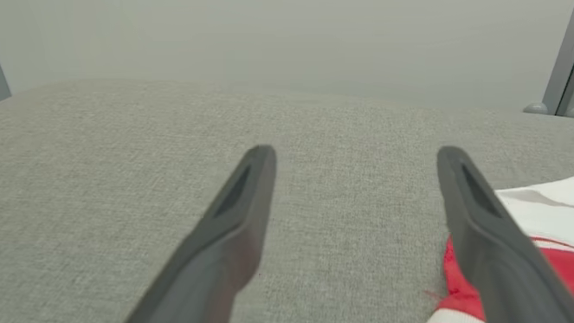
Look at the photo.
Question: Give me the range from the camera to the spot at pixel (x=52, y=241). Measure in centimeters.
Answer: 24.9 centimetres.

Question: Depth check: is the spot at pixel (x=557, y=107) in front of the spot at pixel (x=384, y=153) from the camera's point of view?
Answer: No.

Question: distance from camera to the spot at pixel (x=216, y=267)? Measure in centimeters.
Answer: 7.9 centimetres.

Question: Checking: how far is the spot at pixel (x=517, y=203) from my camera right now? Measure in centimeters.
Answer: 24.2 centimetres.

Question: Figure out whether the spot at pixel (x=193, y=44) or the spot at pixel (x=349, y=143) is nearer the camera.
Answer: The spot at pixel (x=349, y=143).

Question: What is the distance between the spot at pixel (x=52, y=241) and the spot at pixel (x=193, y=44), measured point to point? Measure in centimeters.
Answer: 51.8 centimetres.

